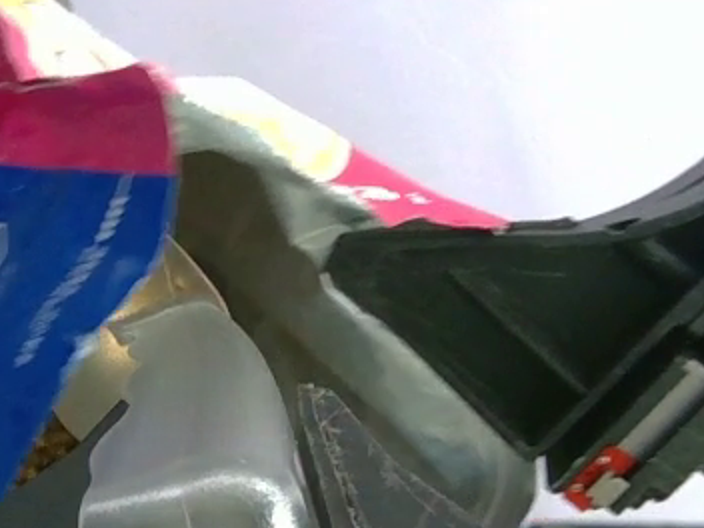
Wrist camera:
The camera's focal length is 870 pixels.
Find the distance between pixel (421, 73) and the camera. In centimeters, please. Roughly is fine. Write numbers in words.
Sixty-nine centimetres
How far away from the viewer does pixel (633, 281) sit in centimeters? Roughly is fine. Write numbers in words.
Twenty-three centimetres
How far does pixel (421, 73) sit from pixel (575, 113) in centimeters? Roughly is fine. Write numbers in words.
Twelve centimetres
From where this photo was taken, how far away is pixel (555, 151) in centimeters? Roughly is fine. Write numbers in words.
Sixty-seven centimetres
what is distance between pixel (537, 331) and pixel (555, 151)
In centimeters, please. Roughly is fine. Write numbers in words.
Forty-five centimetres
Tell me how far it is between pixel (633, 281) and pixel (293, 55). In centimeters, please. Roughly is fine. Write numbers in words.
Fifty-two centimetres
